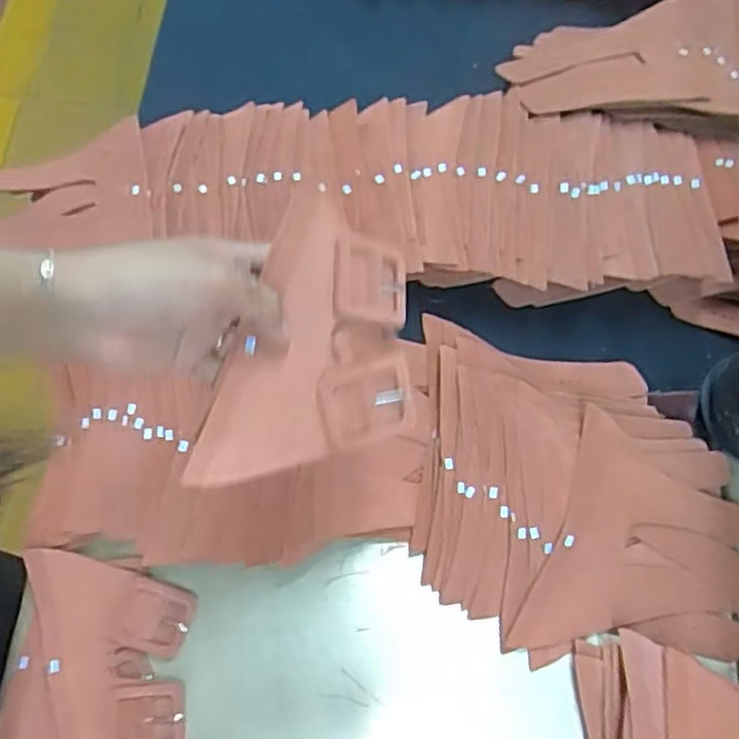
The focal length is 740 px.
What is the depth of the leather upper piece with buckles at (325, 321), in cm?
40.3
